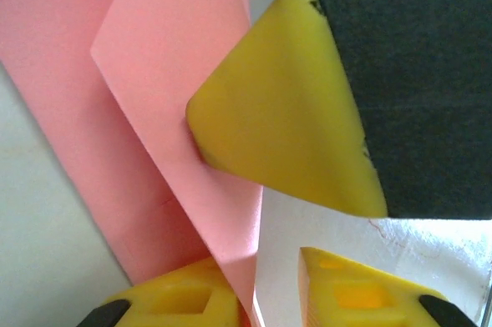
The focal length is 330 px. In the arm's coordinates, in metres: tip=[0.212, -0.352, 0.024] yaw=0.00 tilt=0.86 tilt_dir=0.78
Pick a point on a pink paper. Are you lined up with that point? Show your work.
Pink paper: at (177, 17)
Spot straight below the gripper: (252, 258)
Gap right in the picture ≈ -0.028 m
Gap up in the picture ≈ 0.068 m
Picture right, in the arm's axes = (cos(yaw), sin(yaw)) = (cos(0.00), sin(0.00)) = (1.000, 0.000)
Picture up, in the arm's axes = (-sin(yaw), cos(yaw)) = (0.000, 1.000)
Move = gap right * picture right + gap up * picture up = -0.028 * (1.000, 0.000) + 0.068 * (0.000, 1.000) = (-0.028, 0.068) m
Goal = tip + move = (0.212, -0.352) + (-0.028, 0.068) = (0.184, -0.284) m
Length of the move = sqrt((-0.028)^2 + 0.068^2) = 0.074 m
Lined up (within 0.02 m)? 0.074 >= 0.02, so no
